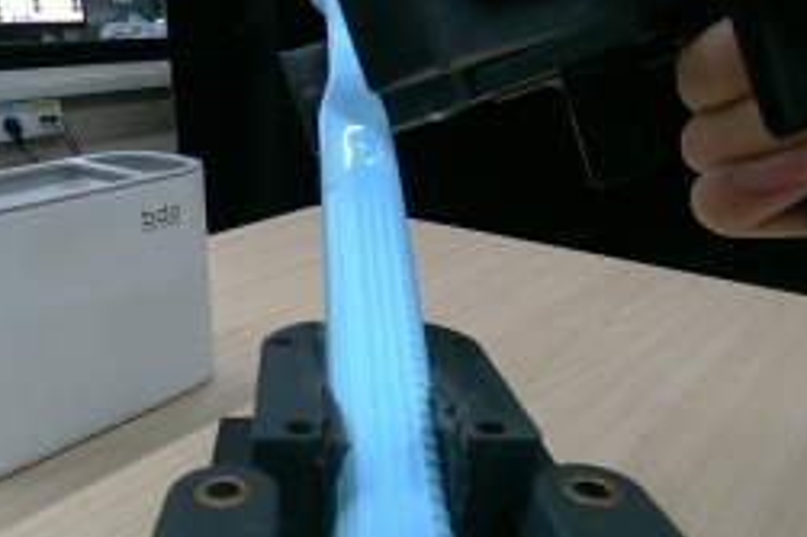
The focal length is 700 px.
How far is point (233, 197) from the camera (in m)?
1.460
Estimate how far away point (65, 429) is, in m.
0.304
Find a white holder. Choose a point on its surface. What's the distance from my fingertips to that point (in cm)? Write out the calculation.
Where the fingertips would meet: at (368, 377), depth ≈ 11.4 cm
White holder: at (30, 332), depth ≈ 27.8 cm
Forward = object depth - fingertip depth = 27.8 - 11.4 = 16.4 cm
Right of the fingertips ≈ -12.1 cm
Down from the fingertips ≈ -0.7 cm
Total distance = √(forward² + right² + down²) = √(16.4² + (-12.1)² + (-0.7)²) = 20.4 cm
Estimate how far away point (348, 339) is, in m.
0.095
